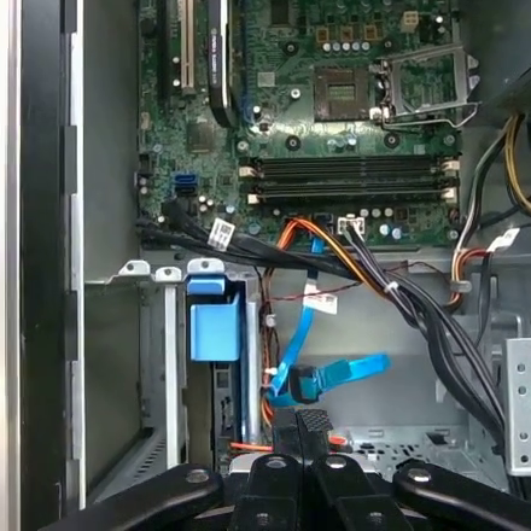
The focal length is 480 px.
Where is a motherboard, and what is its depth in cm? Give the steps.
Pixel: (305, 73)
Edge pixels: (140, 96), (463, 100)
Size in pixels = √((463 − 140)² + (100 − 96)²) = 323 px
Real size ≈ 24.3 cm
Depth = focal length × real size / size in pixels = 480 × 24.3 / 323 = 36.1 cm
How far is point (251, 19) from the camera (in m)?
0.375
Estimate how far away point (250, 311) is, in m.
0.235
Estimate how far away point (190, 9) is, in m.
0.364
